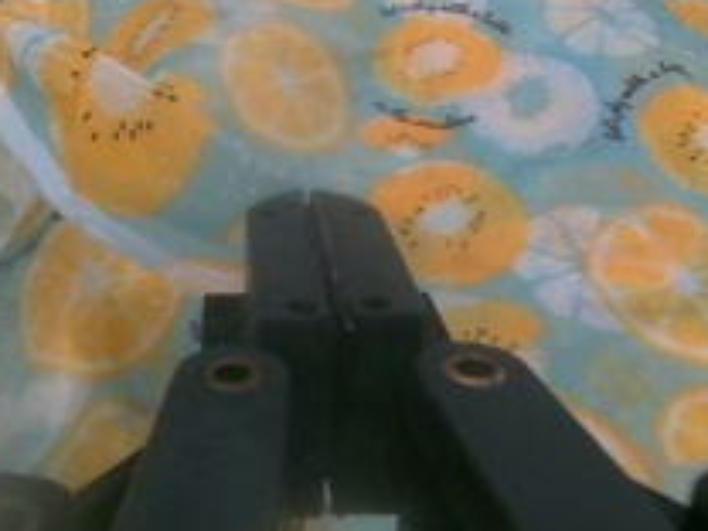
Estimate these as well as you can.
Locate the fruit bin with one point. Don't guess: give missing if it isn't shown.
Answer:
missing
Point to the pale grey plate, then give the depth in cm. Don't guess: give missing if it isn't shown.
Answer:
missing
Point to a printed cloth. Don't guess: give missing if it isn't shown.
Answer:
(474,110)
